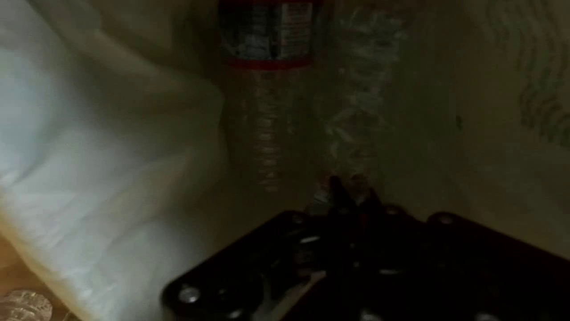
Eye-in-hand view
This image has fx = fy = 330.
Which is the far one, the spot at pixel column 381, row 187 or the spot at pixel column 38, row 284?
the spot at pixel column 38, row 284
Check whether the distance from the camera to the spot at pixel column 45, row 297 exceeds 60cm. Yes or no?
no
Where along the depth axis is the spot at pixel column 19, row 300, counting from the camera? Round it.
40cm
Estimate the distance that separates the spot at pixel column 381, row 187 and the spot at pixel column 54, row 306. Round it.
46cm
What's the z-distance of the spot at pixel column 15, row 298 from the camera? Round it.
40cm
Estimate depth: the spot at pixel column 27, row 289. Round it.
41cm
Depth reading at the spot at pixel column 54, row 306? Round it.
43cm
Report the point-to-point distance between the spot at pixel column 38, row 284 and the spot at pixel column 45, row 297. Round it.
2cm
